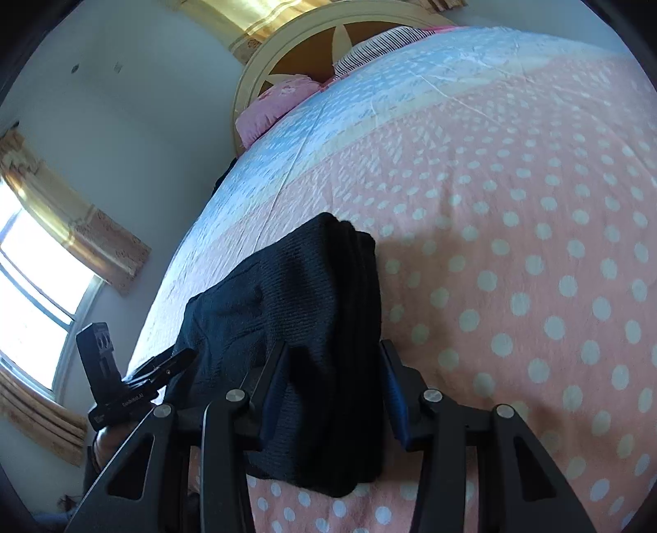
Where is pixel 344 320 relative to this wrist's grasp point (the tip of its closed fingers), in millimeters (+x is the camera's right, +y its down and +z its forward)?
(5, -20, -20)

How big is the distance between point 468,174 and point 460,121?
3.68 inches

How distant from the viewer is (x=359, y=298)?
117mm

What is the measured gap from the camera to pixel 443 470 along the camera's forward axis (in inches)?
1.69

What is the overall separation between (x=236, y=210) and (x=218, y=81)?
5.645 feet

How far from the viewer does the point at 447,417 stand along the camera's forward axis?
0.198 feet

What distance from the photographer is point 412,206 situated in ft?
0.525

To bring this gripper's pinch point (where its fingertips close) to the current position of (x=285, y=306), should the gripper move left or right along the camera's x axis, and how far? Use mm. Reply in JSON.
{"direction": "left", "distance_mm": 24}

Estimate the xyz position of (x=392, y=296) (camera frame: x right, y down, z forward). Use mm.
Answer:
(34, 8, 133)

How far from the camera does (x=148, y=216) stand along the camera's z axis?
59.07 inches

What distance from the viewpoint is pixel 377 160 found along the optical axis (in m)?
0.230

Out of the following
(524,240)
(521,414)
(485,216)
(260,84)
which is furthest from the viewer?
(260,84)

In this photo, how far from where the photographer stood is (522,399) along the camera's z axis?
0.210ft

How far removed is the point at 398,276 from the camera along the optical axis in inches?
5.41

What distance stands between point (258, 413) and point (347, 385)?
0.043 m

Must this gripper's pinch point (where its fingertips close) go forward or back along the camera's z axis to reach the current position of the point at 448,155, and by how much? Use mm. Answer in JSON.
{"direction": "forward", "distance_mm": 31}

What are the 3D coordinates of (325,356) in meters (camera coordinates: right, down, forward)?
(-0.002, 0.031, 0.104)

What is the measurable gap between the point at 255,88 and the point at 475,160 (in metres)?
1.906

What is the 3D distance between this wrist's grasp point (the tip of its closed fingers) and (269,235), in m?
0.212

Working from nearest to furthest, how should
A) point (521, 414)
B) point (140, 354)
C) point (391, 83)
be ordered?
point (521, 414), point (391, 83), point (140, 354)

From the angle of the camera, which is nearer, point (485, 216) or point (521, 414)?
point (521, 414)

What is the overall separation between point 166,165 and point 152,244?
2.651ft

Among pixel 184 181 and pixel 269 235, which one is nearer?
pixel 269 235

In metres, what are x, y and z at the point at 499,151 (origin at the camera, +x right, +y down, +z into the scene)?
(0.116, -0.090, 0.126)

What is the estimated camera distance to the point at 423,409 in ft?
0.222

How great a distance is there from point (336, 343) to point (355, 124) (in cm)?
37.7

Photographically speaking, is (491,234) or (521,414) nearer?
(521,414)
